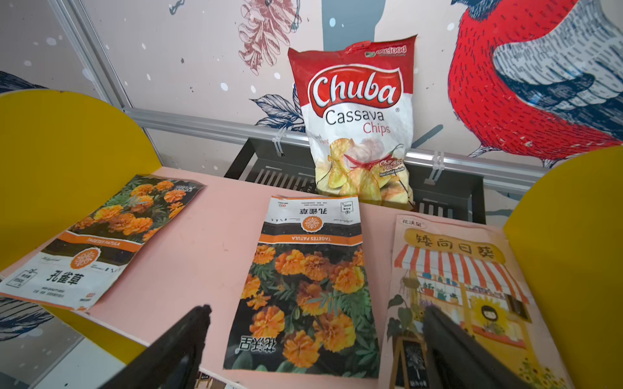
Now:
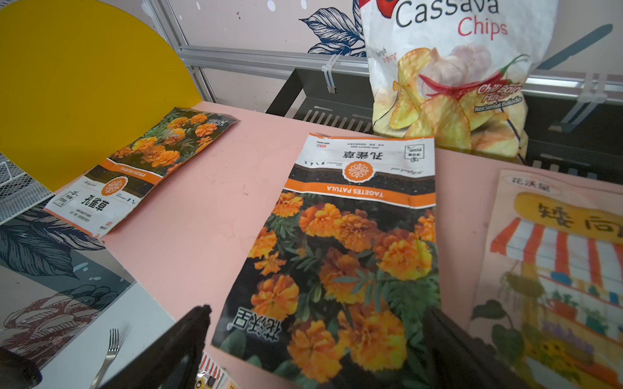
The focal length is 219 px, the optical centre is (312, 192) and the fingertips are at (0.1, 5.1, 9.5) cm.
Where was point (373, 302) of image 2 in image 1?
[333, 310]
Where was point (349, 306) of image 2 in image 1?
[319, 316]
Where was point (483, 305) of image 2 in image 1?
[393, 298]
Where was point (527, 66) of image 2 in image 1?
[403, 150]
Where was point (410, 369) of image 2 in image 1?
[358, 344]
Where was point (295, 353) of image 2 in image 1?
[288, 355]
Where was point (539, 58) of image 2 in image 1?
[409, 145]
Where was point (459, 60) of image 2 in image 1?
[366, 147]
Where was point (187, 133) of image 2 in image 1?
[155, 200]
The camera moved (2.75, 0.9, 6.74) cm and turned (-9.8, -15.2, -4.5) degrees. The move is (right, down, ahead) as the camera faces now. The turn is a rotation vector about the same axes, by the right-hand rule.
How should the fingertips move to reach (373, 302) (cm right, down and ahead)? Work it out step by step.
In image 1: (333, 310)
Lens distortion: small, but non-square pixels can throw off triangulation
Depth ≈ 11.3 cm
Right of the camera ≈ 3.1 cm
Down from the camera ≈ 5.3 cm
From the fingertips = (right, down, depth) − fingertips = (3.1, 5.3, 11.3) − (0.1, 5.1, 9.5) = (3.0, 0.2, 1.8) cm
Between the fingers? no
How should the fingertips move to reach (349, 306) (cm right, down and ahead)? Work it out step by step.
In image 1: (319, 316)
Lens distortion: small, but non-square pixels can throw off triangulation
Depth ≈ 11.3 cm
Right of the camera ≈ 1.9 cm
Down from the camera ≈ 5.5 cm
From the fingertips = (right, down, depth) − fingertips = (1.9, 5.5, 11.3) − (0.1, 5.1, 9.5) = (1.8, 0.4, 1.8) cm
Between the fingers? maybe
